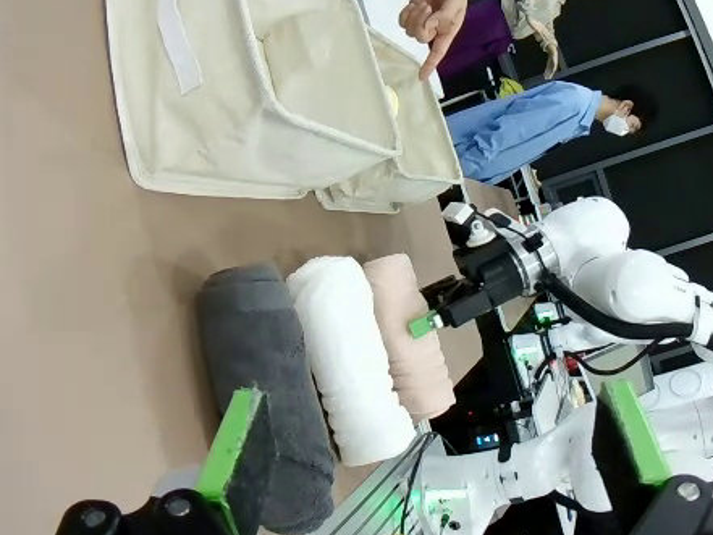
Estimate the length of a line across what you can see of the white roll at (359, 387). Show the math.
Physical size ≈ 20.7 cm
Endpoints: (319, 257), (381, 460)
Size in pixels = √((381 - 319)² + (460 - 257)²) = 212 px
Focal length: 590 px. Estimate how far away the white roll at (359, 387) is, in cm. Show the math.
Depth = focal length × physical size / size in pixels = 590 × 20.7 / 212 = 57.6 cm
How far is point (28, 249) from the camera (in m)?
0.30
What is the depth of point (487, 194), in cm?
238.2
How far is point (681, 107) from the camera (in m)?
4.26
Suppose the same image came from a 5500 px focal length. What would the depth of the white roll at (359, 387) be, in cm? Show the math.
Depth = focal length × physical size / size in pixels = 5500 × 20.7 / 212 = 537.0 cm
